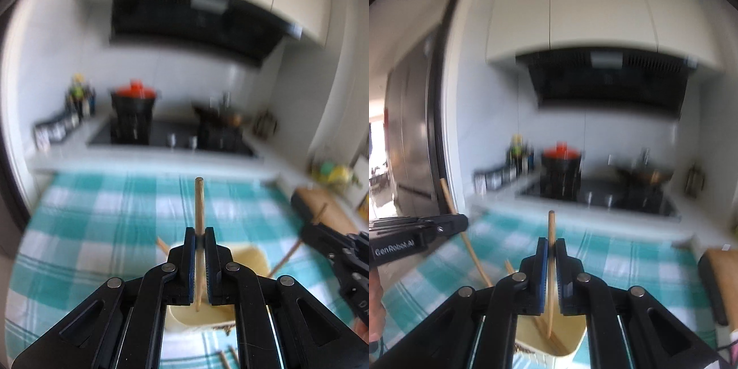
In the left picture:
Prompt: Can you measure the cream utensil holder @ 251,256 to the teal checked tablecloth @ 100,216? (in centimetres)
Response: Just about 36.8 cm.

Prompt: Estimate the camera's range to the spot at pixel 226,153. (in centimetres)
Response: The spot at pixel 226,153 sits about 72.4 cm away.

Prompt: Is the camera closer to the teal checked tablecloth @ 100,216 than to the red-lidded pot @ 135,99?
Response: yes

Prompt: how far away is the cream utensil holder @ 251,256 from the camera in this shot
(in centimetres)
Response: The cream utensil holder @ 251,256 sits about 26.5 cm away.

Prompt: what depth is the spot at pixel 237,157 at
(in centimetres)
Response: Roughly 71.7 cm.

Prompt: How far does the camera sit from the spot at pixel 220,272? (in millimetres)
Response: Approximately 74 mm.

